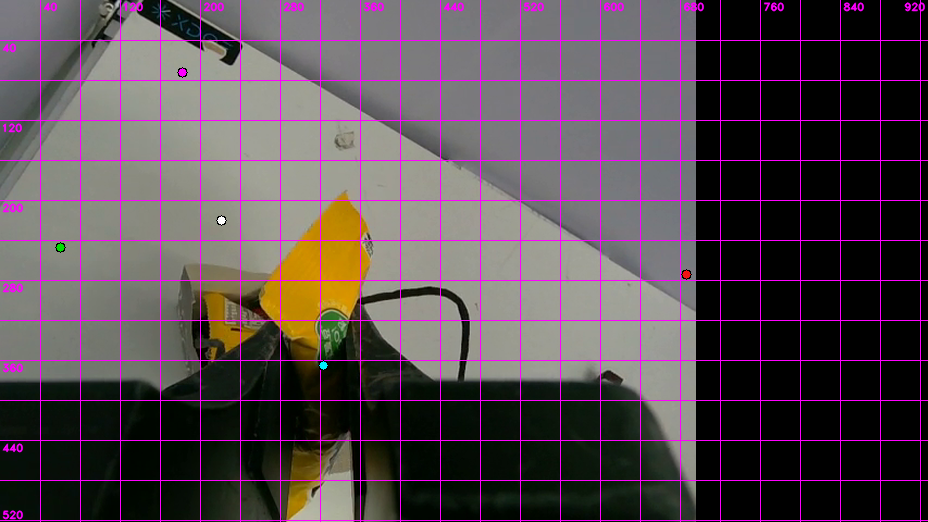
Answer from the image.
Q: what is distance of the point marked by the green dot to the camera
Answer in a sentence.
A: From where the picture was taken, the point marked by the green dot is about 15.2 in away.
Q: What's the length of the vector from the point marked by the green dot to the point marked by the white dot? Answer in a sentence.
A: A straight line from the point marked by the green dot to the point marked by the white dot would be 5.8 in long.
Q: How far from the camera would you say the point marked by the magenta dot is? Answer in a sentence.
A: From the lens, the point marked by the magenta dot is about 18.2 in away.
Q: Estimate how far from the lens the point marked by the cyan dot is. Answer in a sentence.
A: The point marked by the cyan dot is at a depth of 4.4 in.
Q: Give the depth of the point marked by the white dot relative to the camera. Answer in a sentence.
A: The estimated depth of the point marked by the white dot from the camera is 17.6 in.
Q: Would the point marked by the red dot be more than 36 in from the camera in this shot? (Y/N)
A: N
